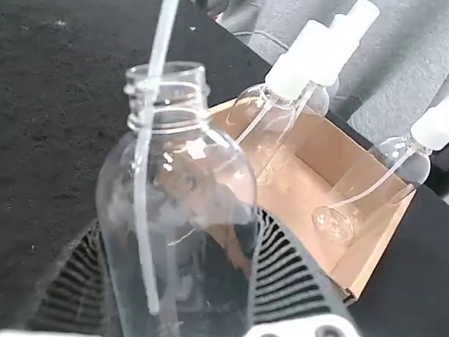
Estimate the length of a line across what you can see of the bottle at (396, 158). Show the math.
Actual size ≈ 3.9 cm
Endpoints: (383, 142), (419, 185)
Apparent size = √((419 − 383)² + (185 − 142)²) = 56 px
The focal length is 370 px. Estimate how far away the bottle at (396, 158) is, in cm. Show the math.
Depth = focal length × actual size ÷ apparent size = 370 × 3.9 ÷ 56 = 25.8 cm
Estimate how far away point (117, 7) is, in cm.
45.4
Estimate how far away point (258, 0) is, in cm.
66.7
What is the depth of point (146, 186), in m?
0.098
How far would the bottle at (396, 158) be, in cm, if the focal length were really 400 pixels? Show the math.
Depth = focal length × actual size ÷ apparent size = 400 × 3.9 ÷ 56 = 27.9 cm
